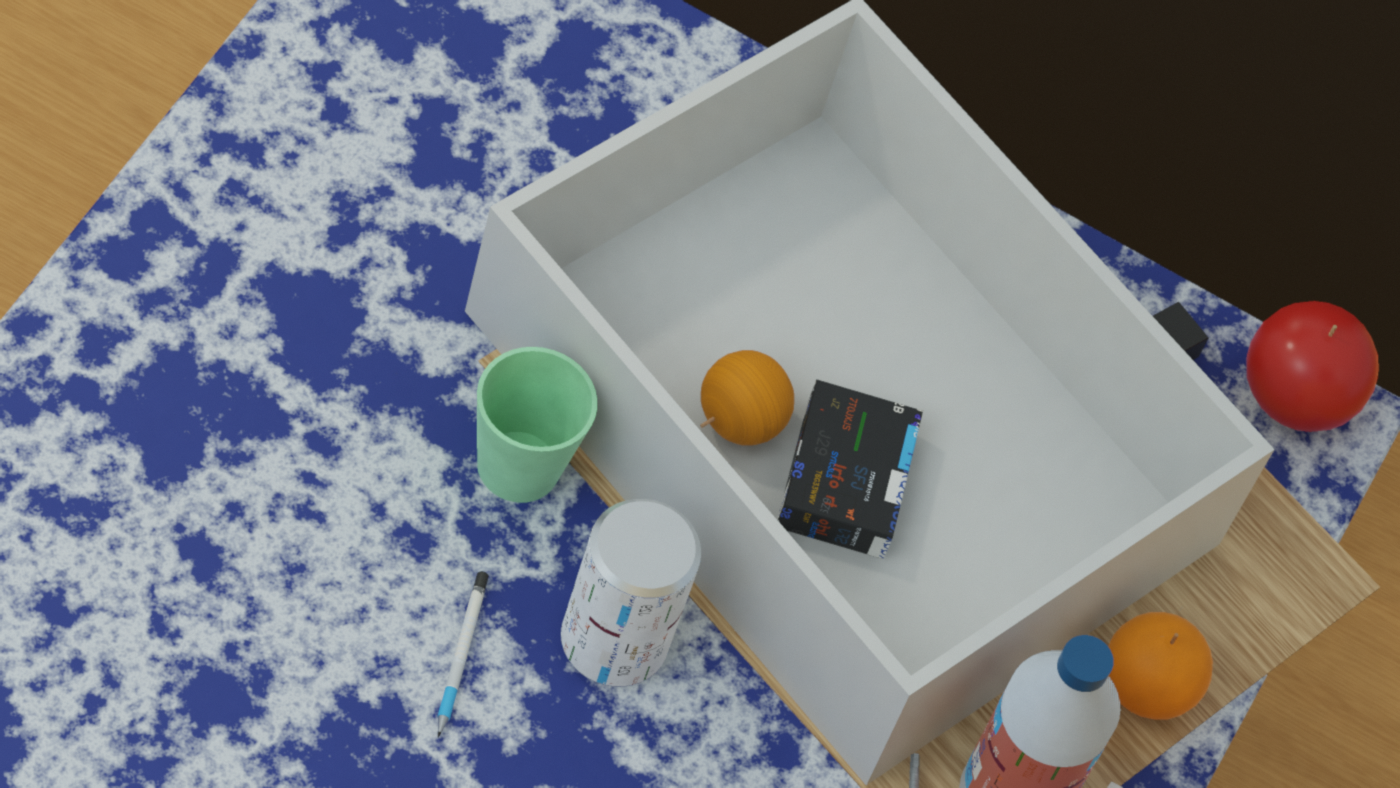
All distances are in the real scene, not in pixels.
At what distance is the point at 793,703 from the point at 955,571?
14.4 centimetres

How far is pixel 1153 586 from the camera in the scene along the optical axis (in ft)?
8.633

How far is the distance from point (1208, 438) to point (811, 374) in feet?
0.845

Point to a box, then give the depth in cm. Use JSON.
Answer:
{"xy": [849, 469], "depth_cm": 260.6}

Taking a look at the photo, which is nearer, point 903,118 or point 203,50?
point 903,118

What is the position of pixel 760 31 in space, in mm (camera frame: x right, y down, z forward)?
(46, -277, 3212)

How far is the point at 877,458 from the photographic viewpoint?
8.575 ft

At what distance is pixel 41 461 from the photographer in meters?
2.547

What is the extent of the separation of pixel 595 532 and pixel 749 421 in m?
0.181

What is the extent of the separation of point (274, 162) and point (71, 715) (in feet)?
1.365

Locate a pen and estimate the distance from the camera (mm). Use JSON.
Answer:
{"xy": [462, 650], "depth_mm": 2523}

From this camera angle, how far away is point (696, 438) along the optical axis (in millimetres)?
2494

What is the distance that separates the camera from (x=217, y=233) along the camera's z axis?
265.3 centimetres

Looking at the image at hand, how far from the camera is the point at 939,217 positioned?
2.721m

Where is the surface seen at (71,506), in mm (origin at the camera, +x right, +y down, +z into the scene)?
(-379, 68, 2535)

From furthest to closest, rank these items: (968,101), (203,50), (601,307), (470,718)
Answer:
(203,50), (968,101), (601,307), (470,718)

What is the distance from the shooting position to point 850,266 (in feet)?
8.924

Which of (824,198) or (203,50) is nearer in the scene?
(824,198)

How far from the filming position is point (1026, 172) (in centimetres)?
317.9
